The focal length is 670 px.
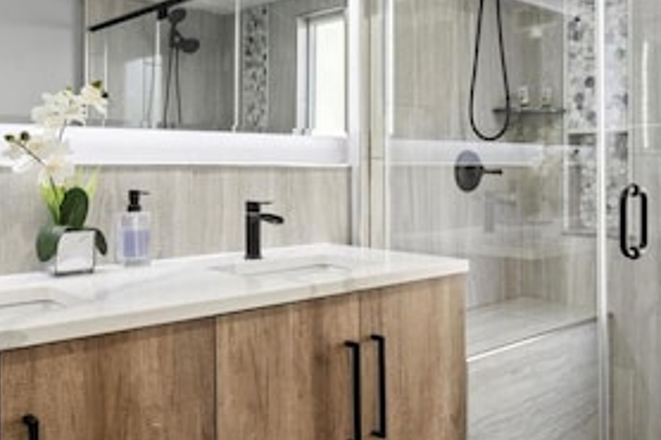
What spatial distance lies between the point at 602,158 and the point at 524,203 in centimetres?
39

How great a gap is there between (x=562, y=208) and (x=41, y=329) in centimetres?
168

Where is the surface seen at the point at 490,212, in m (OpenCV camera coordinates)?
(0.61, -0.03, 2.49)

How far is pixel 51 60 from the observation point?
71.9 inches

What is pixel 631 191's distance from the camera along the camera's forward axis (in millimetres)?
2060

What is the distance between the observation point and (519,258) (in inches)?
96.0

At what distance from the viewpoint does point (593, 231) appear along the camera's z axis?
212 cm

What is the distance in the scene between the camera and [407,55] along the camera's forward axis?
2.53 metres

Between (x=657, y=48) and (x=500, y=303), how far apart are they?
103cm

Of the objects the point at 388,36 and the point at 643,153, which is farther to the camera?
the point at 388,36

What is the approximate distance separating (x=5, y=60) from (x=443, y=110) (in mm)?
1480

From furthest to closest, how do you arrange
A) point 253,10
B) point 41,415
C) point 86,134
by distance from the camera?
point 253,10, point 86,134, point 41,415

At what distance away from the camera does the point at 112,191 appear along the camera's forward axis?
1935 millimetres

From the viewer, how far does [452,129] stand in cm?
251

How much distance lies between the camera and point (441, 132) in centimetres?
253

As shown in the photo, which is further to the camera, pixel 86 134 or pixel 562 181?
pixel 562 181

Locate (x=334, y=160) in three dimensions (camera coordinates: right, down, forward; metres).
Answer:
(0.02, -0.23, 2.49)

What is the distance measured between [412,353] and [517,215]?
79cm

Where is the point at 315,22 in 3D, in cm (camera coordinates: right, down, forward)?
(-5, -72, 240)

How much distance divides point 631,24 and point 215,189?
56.2 inches

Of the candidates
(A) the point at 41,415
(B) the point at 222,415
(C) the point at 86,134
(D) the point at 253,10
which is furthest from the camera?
(D) the point at 253,10

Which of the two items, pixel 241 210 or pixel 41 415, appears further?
pixel 241 210

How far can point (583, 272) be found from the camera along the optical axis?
2.18 metres
